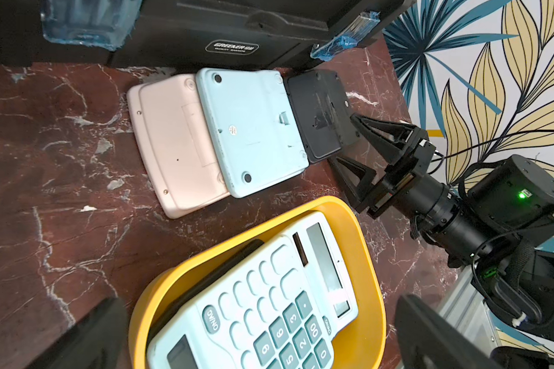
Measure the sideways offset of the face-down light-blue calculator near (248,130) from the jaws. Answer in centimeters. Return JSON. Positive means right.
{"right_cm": -1.0}
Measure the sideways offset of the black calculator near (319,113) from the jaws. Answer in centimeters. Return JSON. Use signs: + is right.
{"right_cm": 7.8}
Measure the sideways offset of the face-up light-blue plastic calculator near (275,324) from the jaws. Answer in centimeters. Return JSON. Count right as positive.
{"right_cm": 1.3}
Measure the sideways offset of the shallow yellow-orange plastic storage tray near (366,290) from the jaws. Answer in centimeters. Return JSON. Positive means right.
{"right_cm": 11.8}
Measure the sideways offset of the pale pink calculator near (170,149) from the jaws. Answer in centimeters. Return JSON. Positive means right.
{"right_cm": -7.9}
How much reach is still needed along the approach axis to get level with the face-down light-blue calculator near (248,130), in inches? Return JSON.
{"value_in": 7.6}
